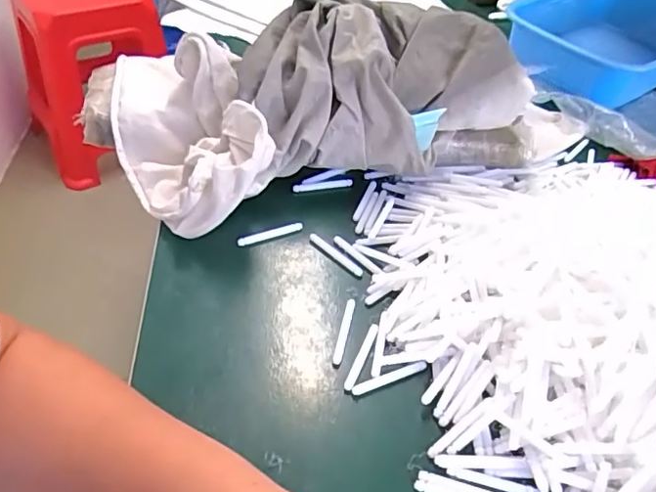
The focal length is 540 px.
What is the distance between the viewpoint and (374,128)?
0.487 metres

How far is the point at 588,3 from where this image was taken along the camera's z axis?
802 mm

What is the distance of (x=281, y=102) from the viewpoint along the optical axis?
1.536ft

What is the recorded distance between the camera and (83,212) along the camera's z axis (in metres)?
1.556

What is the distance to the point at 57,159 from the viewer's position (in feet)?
5.011

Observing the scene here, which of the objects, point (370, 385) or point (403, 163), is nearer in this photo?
point (370, 385)

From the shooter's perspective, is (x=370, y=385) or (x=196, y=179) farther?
(x=196, y=179)

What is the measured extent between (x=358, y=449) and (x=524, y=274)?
0.187 meters

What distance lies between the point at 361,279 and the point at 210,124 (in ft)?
0.666

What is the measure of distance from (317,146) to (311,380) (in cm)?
20.6

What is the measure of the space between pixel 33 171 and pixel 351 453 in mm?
1521

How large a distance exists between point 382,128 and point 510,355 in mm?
228

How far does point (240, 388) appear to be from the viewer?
0.370m

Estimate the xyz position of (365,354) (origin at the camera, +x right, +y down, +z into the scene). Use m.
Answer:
(0.027, 0.079, 0.394)

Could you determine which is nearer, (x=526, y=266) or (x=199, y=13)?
(x=526, y=266)

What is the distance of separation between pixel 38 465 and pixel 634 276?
0.389 meters

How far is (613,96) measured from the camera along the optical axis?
671 millimetres

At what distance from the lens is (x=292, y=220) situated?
18.93 inches

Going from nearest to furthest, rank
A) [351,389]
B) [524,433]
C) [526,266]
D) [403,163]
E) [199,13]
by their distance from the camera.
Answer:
[524,433] < [351,389] < [526,266] < [403,163] < [199,13]

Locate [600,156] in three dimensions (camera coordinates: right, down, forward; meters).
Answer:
(0.303, -0.099, 0.599)

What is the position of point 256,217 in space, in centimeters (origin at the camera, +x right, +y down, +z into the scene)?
(-6.3, -2.5, 48.5)

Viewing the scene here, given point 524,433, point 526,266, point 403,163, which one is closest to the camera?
point 524,433

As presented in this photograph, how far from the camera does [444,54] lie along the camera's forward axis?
51.5 centimetres
